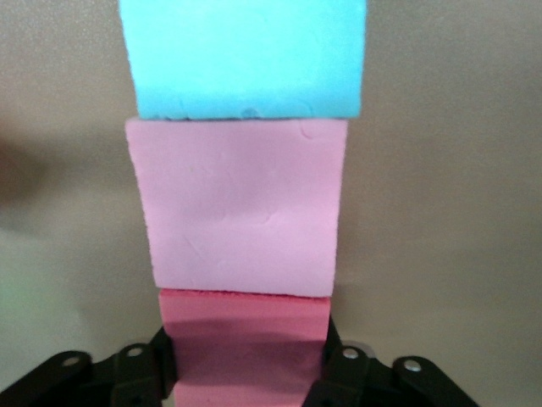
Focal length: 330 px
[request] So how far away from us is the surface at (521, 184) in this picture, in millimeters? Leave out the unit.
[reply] 145
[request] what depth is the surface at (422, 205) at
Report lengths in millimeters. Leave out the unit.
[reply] 155
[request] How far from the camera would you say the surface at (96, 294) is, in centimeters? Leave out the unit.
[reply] 20.1
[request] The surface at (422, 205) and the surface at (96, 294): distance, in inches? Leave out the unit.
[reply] 7.6
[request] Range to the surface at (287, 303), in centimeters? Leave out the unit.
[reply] 10.6
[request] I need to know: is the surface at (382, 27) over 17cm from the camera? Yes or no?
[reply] No.
